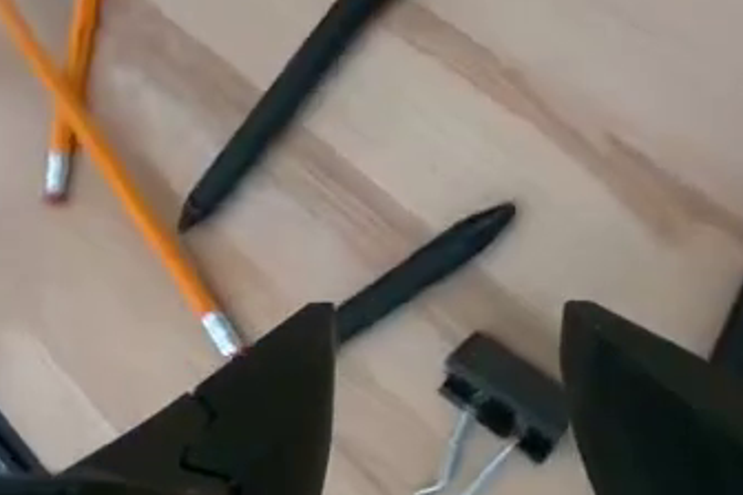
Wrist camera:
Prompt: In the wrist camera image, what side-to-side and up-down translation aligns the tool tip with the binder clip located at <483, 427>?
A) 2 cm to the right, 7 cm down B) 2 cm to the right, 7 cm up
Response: A) 2 cm to the right, 7 cm down

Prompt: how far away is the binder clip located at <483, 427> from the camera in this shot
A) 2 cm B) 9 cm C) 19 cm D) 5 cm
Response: C) 19 cm

